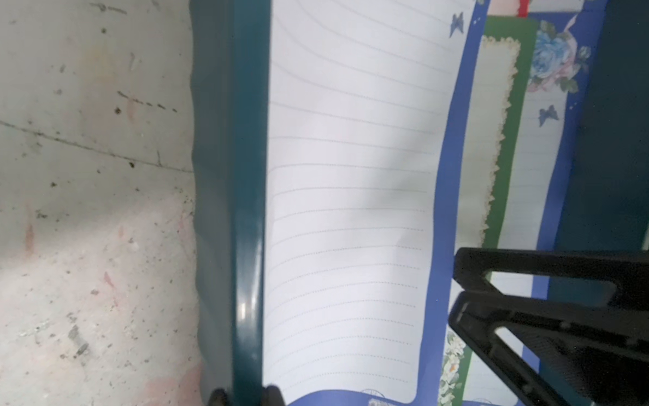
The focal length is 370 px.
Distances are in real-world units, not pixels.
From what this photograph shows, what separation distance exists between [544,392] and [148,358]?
0.145m

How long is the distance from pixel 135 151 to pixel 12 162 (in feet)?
0.122

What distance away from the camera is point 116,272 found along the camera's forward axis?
124 millimetres

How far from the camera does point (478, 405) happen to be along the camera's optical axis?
10.93 inches

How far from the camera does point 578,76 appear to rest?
23.4 centimetres

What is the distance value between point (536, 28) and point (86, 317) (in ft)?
0.812

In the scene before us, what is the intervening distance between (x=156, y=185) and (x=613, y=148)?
0.780 feet

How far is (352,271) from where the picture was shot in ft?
0.612

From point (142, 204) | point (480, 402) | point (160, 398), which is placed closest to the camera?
point (142, 204)

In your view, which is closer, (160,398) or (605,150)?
(160,398)

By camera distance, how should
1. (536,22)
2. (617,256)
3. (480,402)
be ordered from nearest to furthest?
(617,256)
(536,22)
(480,402)

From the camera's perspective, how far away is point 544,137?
9.37 inches

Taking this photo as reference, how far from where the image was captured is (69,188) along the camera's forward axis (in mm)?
107

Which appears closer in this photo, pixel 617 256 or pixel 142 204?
pixel 142 204

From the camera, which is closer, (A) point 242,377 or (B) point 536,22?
(A) point 242,377

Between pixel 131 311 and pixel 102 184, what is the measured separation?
1.92 inches

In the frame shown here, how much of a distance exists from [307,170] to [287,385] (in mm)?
98

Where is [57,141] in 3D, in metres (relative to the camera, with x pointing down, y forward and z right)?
(-0.019, 0.102, -0.085)

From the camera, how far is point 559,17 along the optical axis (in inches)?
8.65

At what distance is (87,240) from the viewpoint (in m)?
0.115

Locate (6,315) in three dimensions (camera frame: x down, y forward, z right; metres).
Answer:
(0.035, 0.103, -0.105)

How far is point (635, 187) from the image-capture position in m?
0.231

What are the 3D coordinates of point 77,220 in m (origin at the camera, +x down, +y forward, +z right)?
(0.006, 0.111, -0.084)
